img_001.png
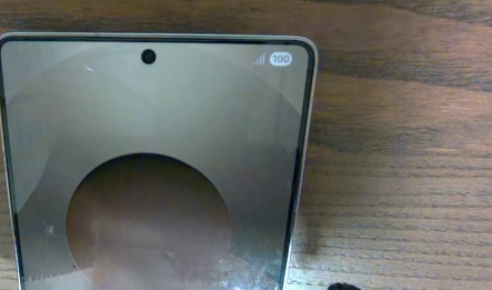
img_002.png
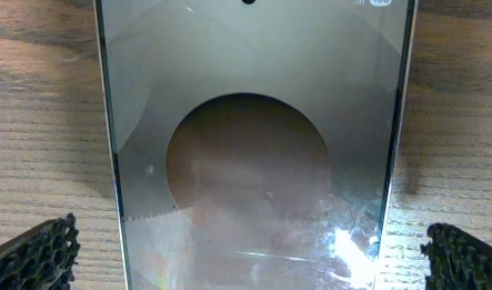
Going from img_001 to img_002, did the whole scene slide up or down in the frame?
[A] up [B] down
[A]
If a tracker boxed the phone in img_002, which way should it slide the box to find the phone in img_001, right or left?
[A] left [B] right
[A]
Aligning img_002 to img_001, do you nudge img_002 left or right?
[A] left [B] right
[A]
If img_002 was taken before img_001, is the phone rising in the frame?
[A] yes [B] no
[B]
